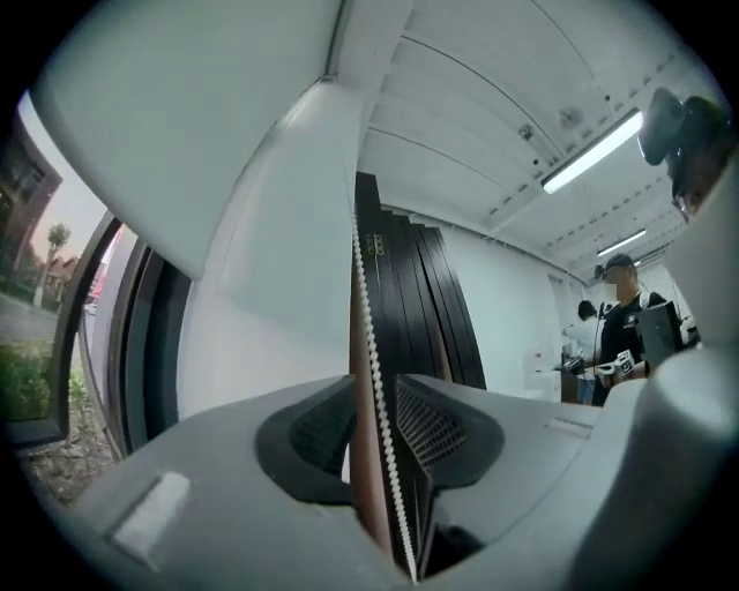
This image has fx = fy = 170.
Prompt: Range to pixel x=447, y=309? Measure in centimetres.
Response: 49.6 centimetres.

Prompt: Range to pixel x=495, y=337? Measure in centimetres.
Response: 154.0 centimetres.

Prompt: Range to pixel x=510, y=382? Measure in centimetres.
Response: 143.5 centimetres.

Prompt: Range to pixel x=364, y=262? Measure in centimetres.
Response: 33.6 centimetres.

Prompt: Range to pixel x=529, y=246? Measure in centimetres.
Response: 212.1 centimetres.

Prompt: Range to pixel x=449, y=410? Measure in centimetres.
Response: 6.3 centimetres.

